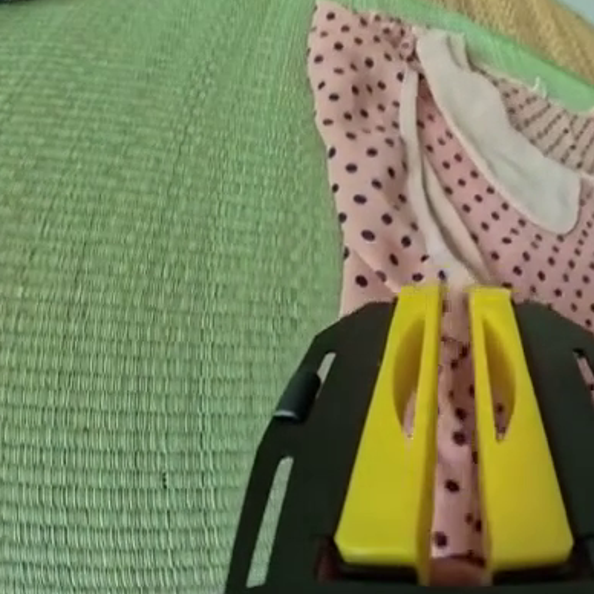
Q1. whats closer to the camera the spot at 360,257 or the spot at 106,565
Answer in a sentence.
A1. Of the two, the spot at 360,257 and the spot at 106,565, the one nearest the camera is the spot at 106,565.

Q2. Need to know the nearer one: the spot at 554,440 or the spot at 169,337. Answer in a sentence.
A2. Weighing the spot at 554,440 against the spot at 169,337 for camera distance, the nearer is the spot at 554,440.

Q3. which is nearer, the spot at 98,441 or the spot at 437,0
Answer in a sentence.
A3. Of the spot at 98,441 and the spot at 437,0, the lower depth value goes to the spot at 98,441.

